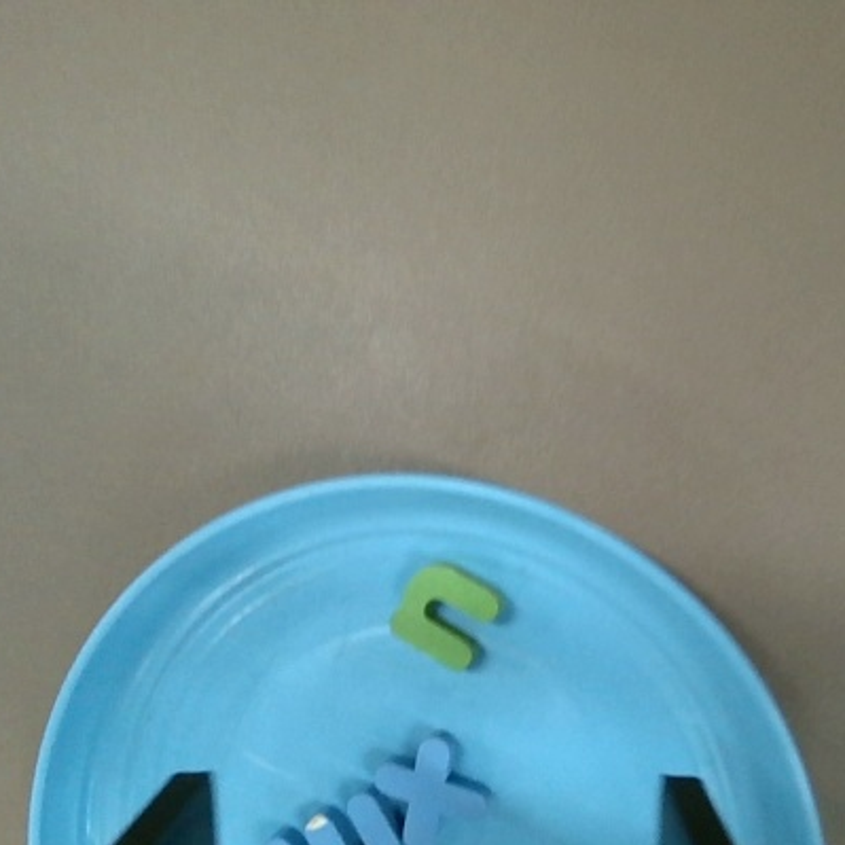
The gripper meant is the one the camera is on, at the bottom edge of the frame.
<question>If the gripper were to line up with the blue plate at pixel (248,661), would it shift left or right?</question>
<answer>Left.</answer>
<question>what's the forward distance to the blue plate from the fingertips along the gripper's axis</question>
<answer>Roughly 2.3 in.</answer>
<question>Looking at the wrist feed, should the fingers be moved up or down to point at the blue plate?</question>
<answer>Up.</answer>
